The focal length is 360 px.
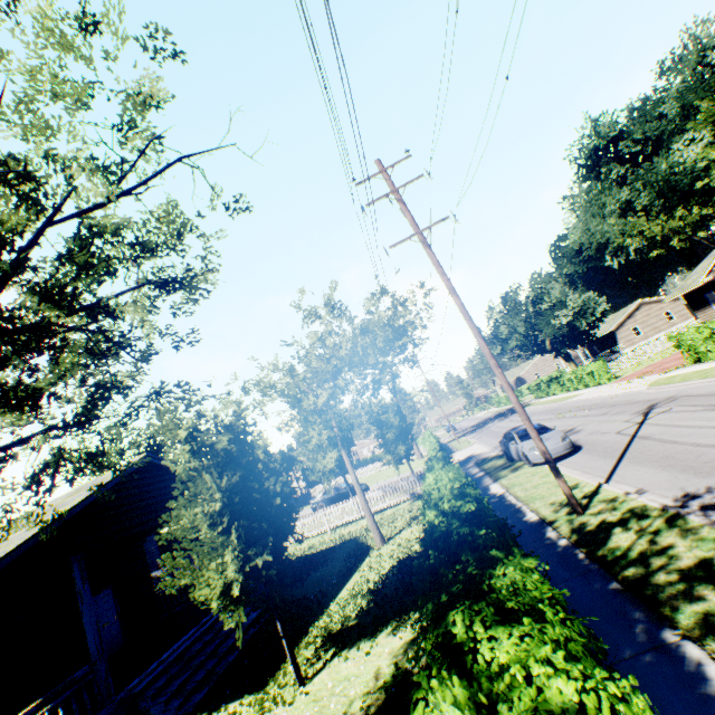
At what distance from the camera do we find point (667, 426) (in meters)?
13.0

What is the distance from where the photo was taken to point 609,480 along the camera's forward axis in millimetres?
10570

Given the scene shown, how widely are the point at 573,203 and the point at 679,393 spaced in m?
69.7

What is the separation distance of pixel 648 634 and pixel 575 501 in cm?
464

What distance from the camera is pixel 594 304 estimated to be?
127 ft

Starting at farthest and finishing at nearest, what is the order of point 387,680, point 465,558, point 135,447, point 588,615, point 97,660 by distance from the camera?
point 135,447, point 97,660, point 387,680, point 588,615, point 465,558

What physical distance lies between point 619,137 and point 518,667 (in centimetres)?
8382

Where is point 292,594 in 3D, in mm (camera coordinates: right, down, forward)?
(-2469, 8970, 13508)

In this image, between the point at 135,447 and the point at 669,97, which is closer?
the point at 135,447

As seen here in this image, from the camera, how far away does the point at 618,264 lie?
65062mm

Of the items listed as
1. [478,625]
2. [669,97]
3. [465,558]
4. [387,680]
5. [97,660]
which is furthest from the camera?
[669,97]

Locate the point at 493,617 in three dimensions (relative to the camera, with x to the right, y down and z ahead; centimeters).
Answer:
(116, 222, 305)

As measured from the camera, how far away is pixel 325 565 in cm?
1577

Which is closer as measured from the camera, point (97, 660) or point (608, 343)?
point (97, 660)

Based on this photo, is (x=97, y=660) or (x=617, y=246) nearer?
(x=97, y=660)

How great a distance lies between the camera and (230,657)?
10.2 m

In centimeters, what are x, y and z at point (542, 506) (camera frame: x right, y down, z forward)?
(552, 446, 1068)

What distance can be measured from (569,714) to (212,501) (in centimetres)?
659

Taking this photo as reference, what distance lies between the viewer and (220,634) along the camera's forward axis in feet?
37.1

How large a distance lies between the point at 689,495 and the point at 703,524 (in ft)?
5.71

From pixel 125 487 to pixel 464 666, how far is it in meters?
11.8

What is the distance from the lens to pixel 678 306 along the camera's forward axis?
52.7m

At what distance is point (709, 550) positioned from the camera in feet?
18.6
